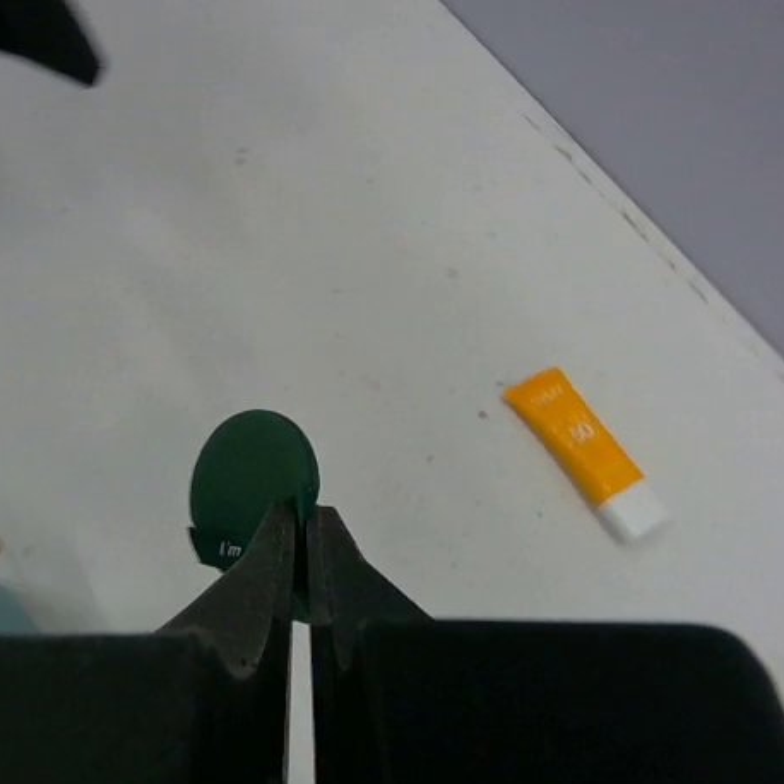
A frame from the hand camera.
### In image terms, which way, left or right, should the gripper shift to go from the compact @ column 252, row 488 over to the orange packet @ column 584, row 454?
right

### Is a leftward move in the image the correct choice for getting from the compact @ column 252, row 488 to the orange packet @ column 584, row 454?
no

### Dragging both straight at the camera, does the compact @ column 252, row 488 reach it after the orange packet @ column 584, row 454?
no

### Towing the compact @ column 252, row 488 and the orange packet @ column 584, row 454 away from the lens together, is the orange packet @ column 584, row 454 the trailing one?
no

